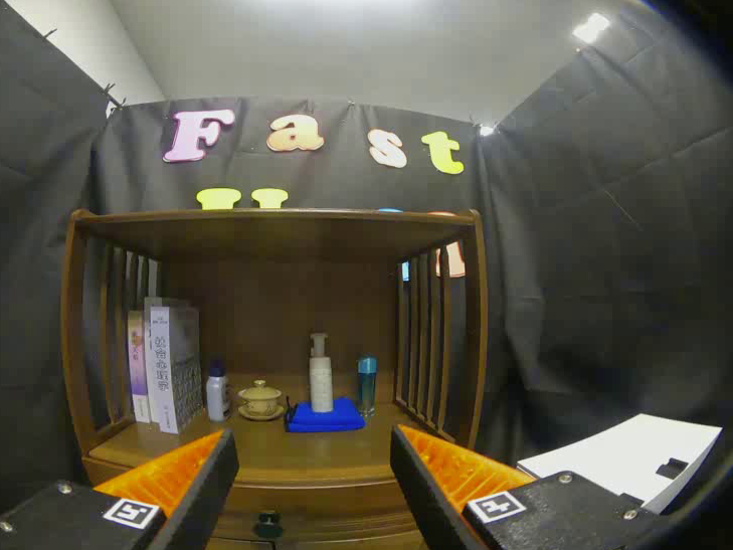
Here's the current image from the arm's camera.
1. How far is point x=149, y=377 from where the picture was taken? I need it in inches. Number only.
16.8
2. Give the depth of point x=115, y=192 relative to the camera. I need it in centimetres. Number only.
91.8
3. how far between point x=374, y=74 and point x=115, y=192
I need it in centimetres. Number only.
230.8
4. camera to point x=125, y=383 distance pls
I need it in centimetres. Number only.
40.8
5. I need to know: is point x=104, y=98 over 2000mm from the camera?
No
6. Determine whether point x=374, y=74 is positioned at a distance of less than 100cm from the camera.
No
